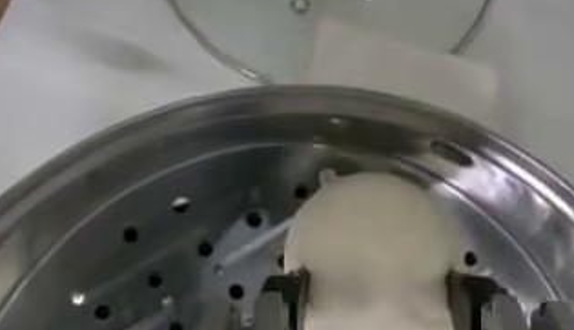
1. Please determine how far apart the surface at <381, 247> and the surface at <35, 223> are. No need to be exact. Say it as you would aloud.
Thirteen centimetres
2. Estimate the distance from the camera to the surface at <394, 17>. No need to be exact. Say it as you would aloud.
Forty-seven centimetres
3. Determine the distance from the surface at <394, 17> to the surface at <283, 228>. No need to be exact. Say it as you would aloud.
Twenty-six centimetres
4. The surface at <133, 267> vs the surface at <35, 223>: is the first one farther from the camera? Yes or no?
Yes
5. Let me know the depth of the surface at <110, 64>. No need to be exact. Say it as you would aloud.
Forty-five centimetres
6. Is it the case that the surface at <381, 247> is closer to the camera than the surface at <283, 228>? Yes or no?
Yes
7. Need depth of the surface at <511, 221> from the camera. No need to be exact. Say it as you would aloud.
Twenty-four centimetres
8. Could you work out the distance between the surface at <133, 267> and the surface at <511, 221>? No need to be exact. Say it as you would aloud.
Sixteen centimetres
